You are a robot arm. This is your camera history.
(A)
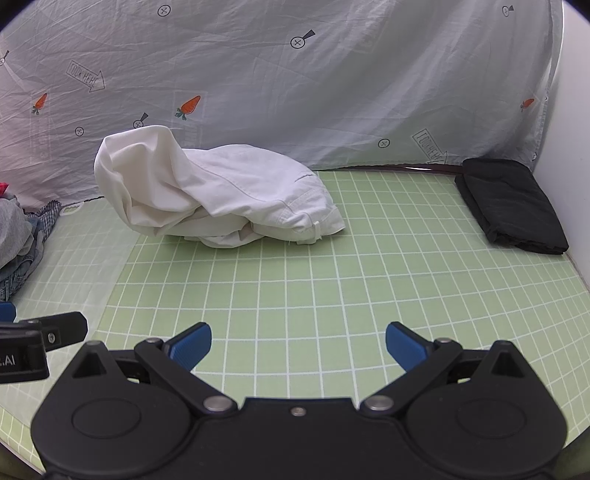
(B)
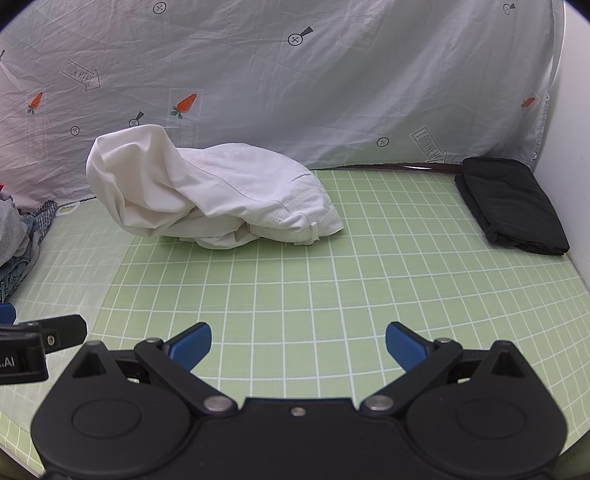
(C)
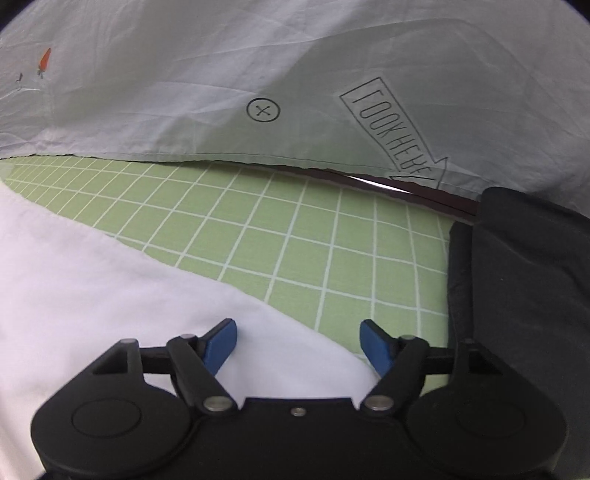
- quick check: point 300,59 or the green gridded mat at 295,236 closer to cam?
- Point 300,59.
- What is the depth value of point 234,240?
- 8.7 inches.
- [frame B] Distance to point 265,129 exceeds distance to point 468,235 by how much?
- 3.5 inches.
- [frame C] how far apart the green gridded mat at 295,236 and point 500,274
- 6.7 inches.
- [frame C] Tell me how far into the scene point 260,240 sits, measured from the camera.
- 8.9 inches.
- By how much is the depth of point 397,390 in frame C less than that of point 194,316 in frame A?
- 11.4 inches.
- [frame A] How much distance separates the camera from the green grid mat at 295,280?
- 15.5 inches.
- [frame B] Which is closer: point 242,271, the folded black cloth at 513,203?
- Point 242,271.
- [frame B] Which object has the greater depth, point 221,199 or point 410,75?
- Point 410,75.
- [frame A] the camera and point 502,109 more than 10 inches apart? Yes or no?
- Yes.
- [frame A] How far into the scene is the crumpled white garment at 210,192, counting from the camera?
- 14.8 inches.
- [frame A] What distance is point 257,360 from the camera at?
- 12.1 inches.
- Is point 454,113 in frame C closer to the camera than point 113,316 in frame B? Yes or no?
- Yes.
